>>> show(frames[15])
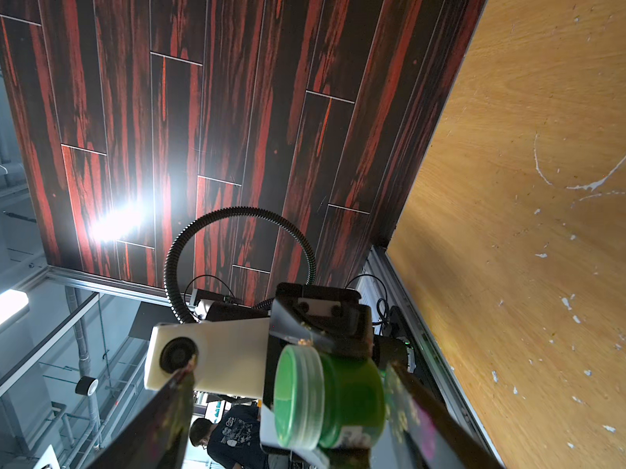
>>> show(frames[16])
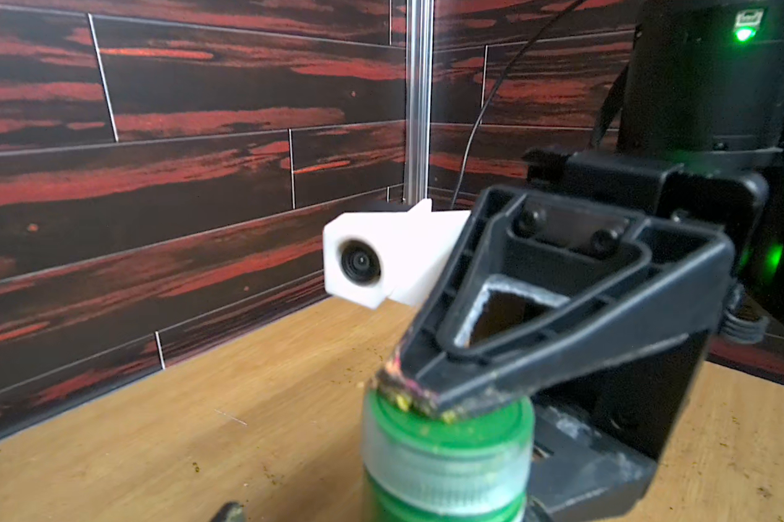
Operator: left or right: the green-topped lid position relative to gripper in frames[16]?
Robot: right
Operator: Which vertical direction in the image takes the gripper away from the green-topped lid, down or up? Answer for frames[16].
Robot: down
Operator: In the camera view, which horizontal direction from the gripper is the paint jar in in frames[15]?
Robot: right
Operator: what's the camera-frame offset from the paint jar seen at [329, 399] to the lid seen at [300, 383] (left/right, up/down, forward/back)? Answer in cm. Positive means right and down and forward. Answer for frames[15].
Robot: (-1.0, -0.5, 0.1)
